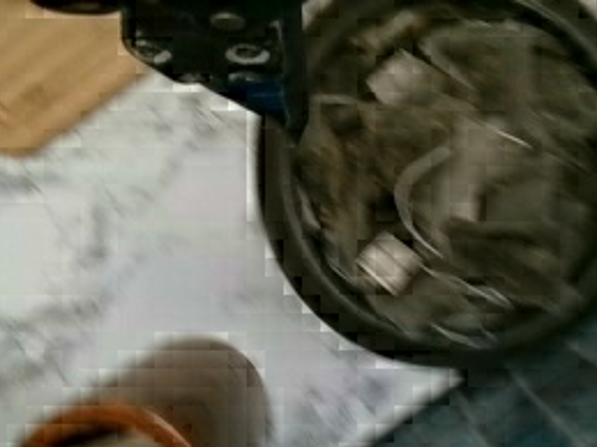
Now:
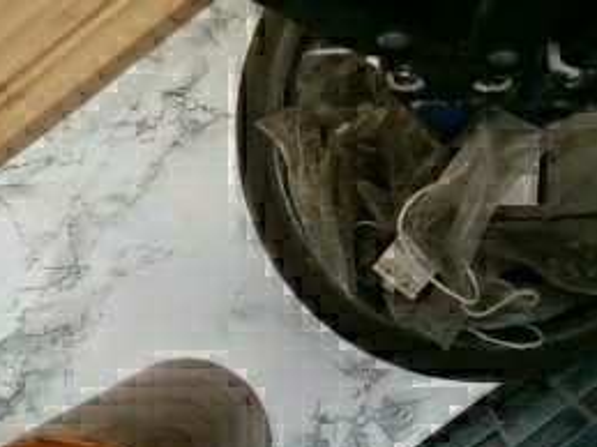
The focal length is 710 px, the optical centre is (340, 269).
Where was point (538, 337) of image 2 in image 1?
[488, 336]
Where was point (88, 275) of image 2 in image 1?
[112, 257]
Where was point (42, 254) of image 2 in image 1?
[71, 237]
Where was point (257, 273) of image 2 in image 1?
[260, 262]
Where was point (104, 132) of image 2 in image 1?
[127, 131]
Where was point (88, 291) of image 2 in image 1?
[111, 271]
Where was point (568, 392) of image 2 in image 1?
[520, 380]
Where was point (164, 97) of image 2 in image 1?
[180, 101]
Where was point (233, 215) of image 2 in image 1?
[242, 211]
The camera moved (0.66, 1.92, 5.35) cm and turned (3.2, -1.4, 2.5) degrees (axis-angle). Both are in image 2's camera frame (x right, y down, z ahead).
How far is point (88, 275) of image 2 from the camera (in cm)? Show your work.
Match in image 1: (112, 257)
Lens distortion: small
Corrected for the turn = (112, 257) rotated by (-3.2, 1.4, -2.5) degrees = (131, 306)
Parallax in x = 131 - 88 = 43 px
Pixels from centre = 131 - 340 = -209 px
Depth = (focal length * move right - pixels from centre * move ahead) / parallax = (710 * 0.66 - (-209) * 5.35) / 43 = (468.6 - (-1118.15)) / 43 = 1586.75 / 43 = 36.9 cm
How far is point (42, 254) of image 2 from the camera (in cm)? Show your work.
Match in image 1: (71, 237)
Lens distortion: small
Corrected for the turn = (71, 237) rotated by (-3.2, 1.4, -2.5) degrees = (91, 288)
Parallax in x = 91 - 42 = 49 px
Pixels from centre = 91 - 340 = -249 px
Depth = (focal length * move right - pixels from centre * move ahead) / parallax = (710 * 0.66 - (-249) * 5.35) / 49 = (468.6 - (-1332.15)) / 49 = 1800.75 / 49 = 36.8 cm
